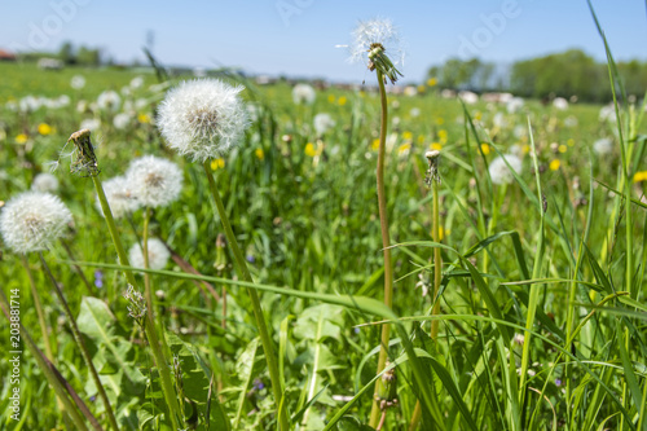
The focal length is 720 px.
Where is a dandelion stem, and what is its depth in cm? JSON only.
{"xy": [384, 245], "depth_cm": 34.7}
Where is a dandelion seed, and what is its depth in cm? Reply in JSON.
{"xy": [203, 118], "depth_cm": 34.9}
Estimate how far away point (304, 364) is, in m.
0.474
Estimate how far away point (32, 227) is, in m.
0.431
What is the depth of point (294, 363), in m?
0.475
